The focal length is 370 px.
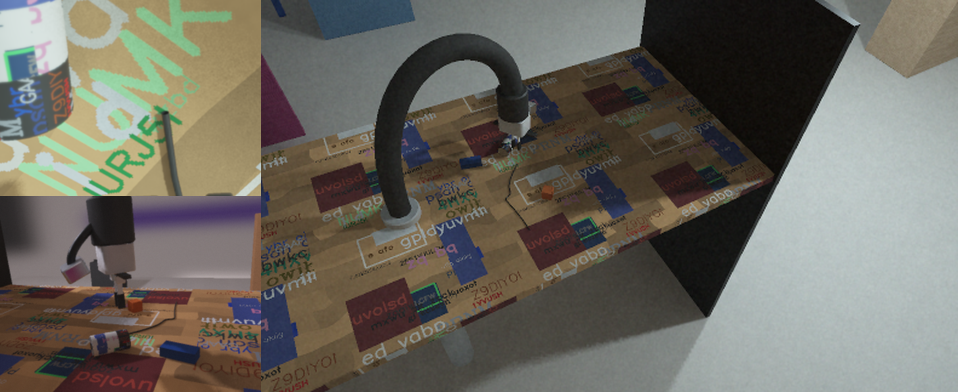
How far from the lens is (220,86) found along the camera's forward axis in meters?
0.138

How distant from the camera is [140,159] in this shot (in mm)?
155

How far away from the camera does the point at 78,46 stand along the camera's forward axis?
0.131 m

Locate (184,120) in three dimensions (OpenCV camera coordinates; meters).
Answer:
(0.021, 0.009, 0.145)

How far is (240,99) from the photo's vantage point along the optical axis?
14.1 centimetres

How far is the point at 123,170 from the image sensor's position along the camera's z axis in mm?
157

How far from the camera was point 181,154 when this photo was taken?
0.153 meters

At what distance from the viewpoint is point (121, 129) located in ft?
0.484

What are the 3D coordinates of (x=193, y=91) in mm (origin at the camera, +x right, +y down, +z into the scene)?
(24, -3, 139)

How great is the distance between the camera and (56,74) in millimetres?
109

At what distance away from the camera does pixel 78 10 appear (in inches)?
4.89

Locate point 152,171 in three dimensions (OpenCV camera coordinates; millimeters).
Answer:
(9, 31, 158)
